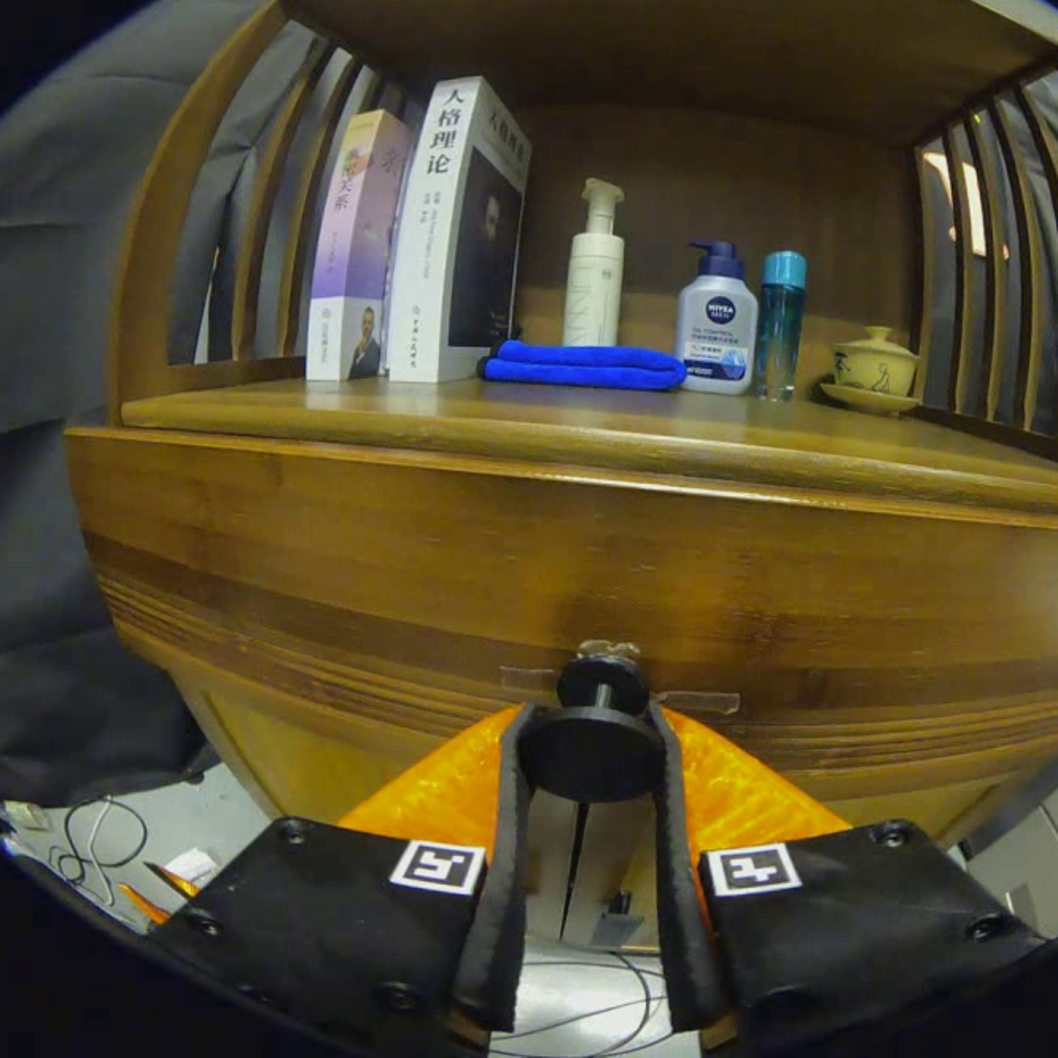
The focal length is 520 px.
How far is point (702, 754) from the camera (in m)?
0.11
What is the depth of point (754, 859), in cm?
6.1
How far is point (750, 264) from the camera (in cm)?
44.6
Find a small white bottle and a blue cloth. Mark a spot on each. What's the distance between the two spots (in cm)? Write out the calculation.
Small white bottle: pixel (716, 299), depth ≈ 35.8 cm
Blue cloth: pixel (626, 368), depth ≈ 33.9 cm
Difference in the image plane ≈ 10.0 cm
Depth difference = 35.8 - 33.9 = 1.9 cm
Straight-line distance = sqrt(difference in the image plane^2 + depth difference^2) = sqrt(10.0^2 + 1.9^2) = 10.2 cm
